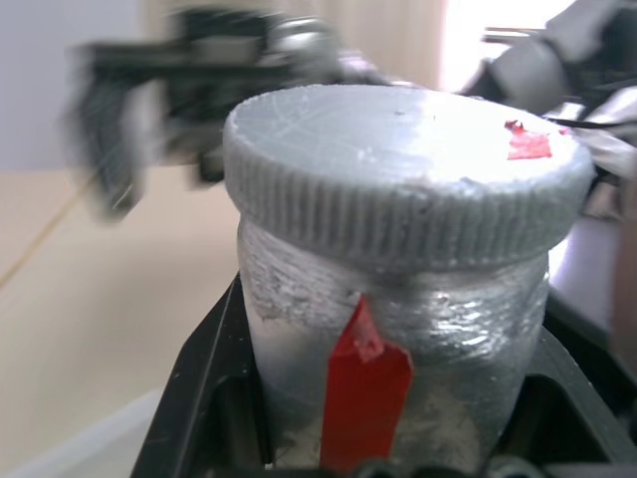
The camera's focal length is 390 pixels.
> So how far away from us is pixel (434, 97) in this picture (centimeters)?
around 7.3 centimeters
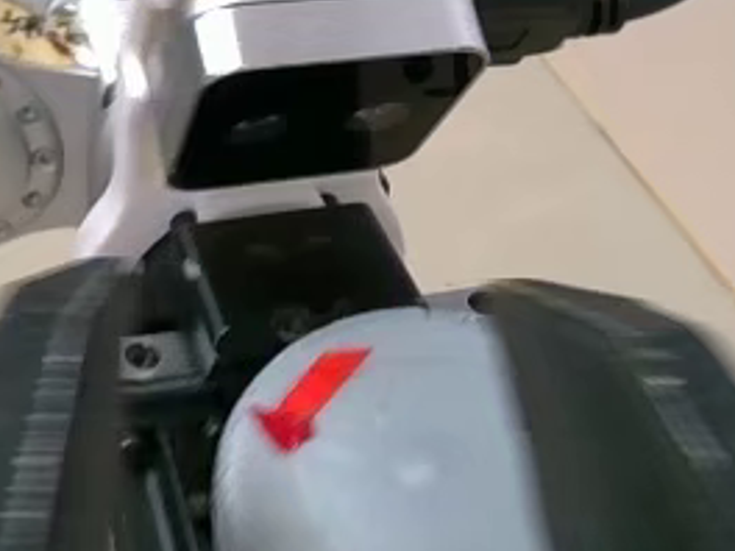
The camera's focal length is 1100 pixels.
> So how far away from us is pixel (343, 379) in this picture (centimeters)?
around 12.6 centimeters
